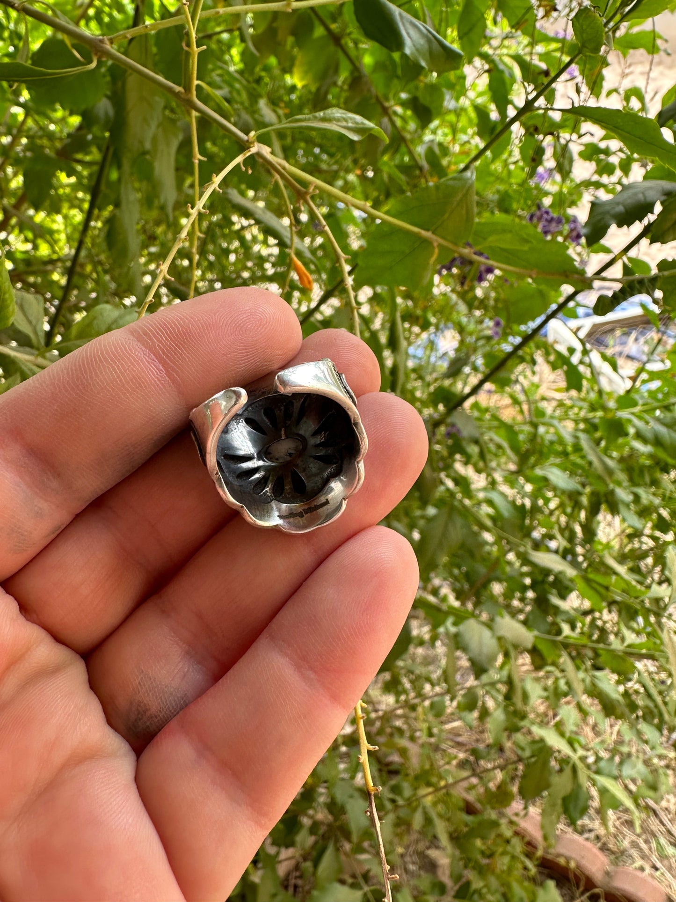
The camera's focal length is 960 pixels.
How far away from the viewer does the flower-shaped silver ring at pixel (284,446) sit? Give it in cm. Leave out the unit. 14.1
How far away from the viewer does the surface at (253,427) sit? Give it in cm. Leave out the unit. 14.0
How far away from the viewer does the surface at (386,270) sit? Give it in cm. Leave out the unit. 14.0
How far away from the viewer does the surface at (212,583) sit? Give it in cm. Leave out the unit. 13.8
How far away from the viewer does the surface at (52,424) sit? Give it in cm. Leave out the unit. 12.8
What distance is there between the flower-shaped silver ring at pixel (284,446) and the surface at (386,270)? Give it in cm. Leave out the unit. 3.0
